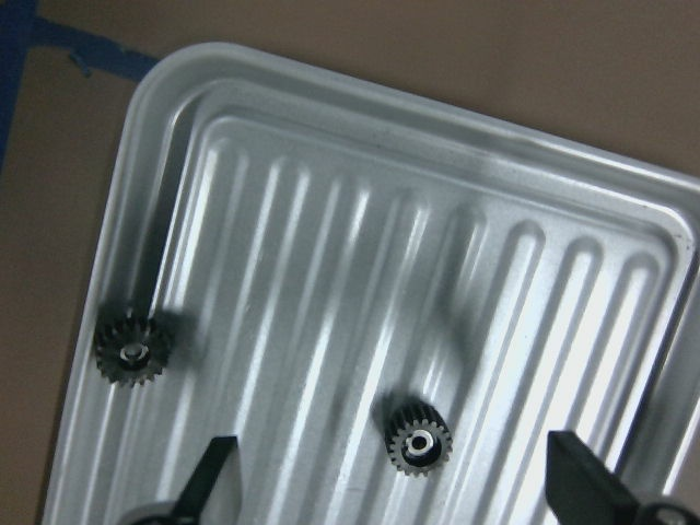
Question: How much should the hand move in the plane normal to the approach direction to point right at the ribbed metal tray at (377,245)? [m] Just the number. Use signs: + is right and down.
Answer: [-0.003, -0.062]

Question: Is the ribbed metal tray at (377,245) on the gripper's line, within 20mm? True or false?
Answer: false

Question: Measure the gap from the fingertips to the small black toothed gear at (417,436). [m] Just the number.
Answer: 0.014

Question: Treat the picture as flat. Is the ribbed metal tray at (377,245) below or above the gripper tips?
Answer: above

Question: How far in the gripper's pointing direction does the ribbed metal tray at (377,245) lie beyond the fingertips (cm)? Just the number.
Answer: 1.5

